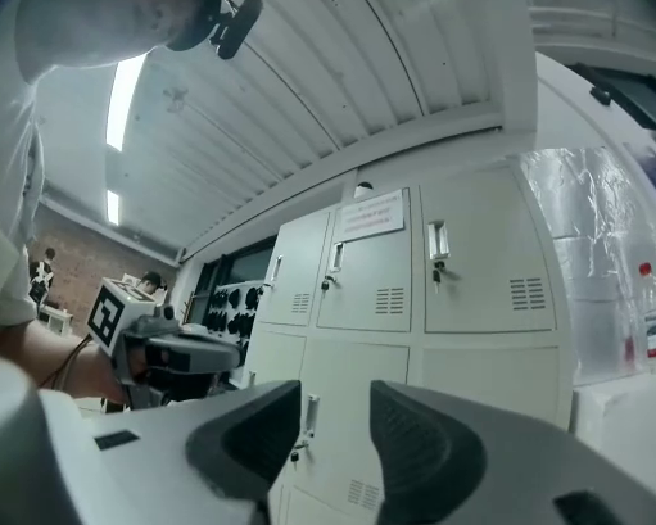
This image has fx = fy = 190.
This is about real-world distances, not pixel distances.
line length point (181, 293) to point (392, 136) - 169 inches
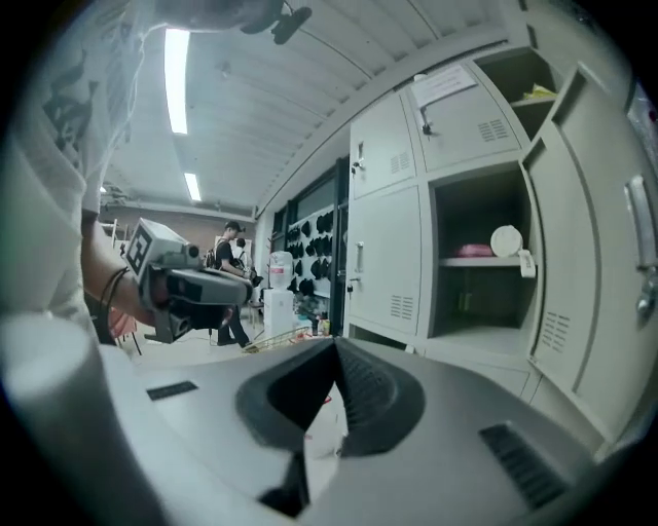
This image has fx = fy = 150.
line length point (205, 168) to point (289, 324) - 128 inches
